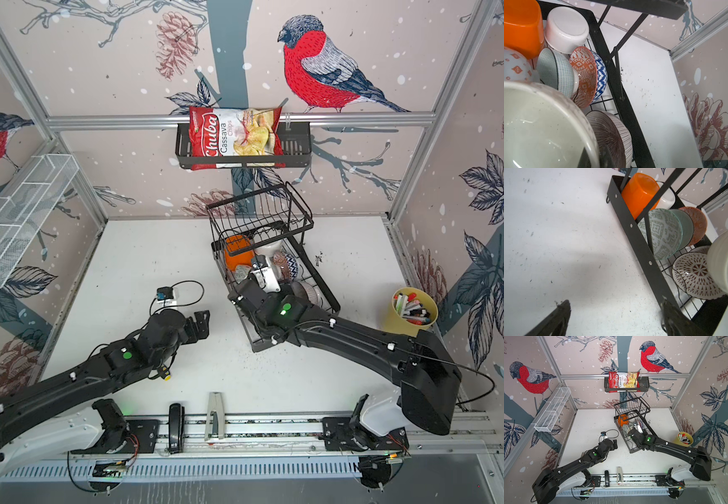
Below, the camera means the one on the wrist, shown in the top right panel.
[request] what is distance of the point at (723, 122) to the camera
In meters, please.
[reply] Around 0.507 meters.
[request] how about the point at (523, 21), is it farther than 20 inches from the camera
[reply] No.
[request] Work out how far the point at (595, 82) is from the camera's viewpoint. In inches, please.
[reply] 9.3 inches, roughly.
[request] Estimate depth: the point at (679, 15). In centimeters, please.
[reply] Estimated at 18.9 centimeters.
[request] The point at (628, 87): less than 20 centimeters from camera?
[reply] No.
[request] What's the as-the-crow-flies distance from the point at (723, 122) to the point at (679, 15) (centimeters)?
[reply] 45.6 centimeters or so.
